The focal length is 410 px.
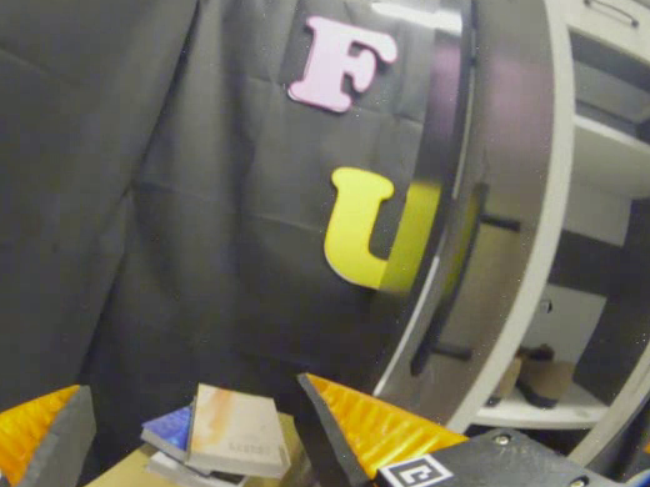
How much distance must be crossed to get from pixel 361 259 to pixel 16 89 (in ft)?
3.210

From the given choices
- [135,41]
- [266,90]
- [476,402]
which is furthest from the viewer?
[266,90]

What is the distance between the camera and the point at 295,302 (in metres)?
1.113

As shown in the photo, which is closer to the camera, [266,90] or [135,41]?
[135,41]

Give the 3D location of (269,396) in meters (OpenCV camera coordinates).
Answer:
(-0.128, 0.517, 1.109)

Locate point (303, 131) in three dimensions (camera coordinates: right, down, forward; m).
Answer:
(-0.054, -0.369, 1.137)

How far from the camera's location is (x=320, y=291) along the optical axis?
1.124 metres

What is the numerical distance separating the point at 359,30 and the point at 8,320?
56.33 inches

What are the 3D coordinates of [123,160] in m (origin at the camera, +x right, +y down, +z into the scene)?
(-0.542, -0.254, 0.959)

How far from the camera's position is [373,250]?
115.6cm

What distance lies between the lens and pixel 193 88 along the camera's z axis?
106.9 cm

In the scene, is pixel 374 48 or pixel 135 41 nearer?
pixel 135 41

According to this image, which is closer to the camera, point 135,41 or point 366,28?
point 135,41

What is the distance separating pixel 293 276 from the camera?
111.3cm

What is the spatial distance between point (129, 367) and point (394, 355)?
2.731 ft

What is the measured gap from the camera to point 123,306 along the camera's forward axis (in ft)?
3.264

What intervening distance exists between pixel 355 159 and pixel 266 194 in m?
0.291

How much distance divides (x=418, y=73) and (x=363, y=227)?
613 millimetres

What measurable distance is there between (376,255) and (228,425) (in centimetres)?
65.1

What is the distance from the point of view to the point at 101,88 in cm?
78.6

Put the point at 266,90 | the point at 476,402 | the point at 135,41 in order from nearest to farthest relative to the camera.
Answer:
the point at 476,402, the point at 135,41, the point at 266,90

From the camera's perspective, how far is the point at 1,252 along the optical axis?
0.619 metres

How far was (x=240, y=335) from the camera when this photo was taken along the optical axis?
108.3 cm
